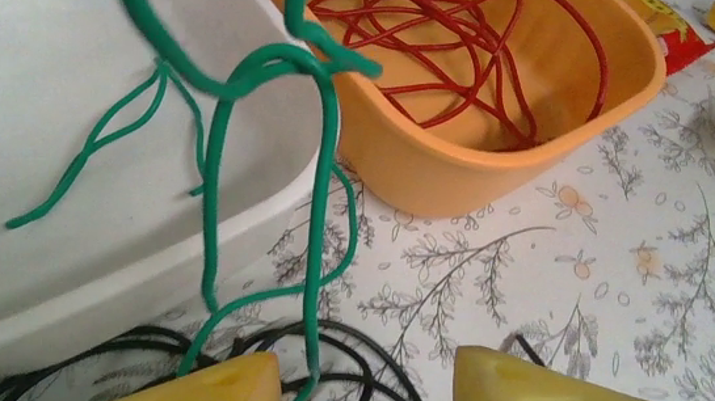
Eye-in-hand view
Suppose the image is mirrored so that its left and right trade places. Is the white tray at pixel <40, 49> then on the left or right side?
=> Right.
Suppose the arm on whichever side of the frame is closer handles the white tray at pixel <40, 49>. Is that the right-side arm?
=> No.
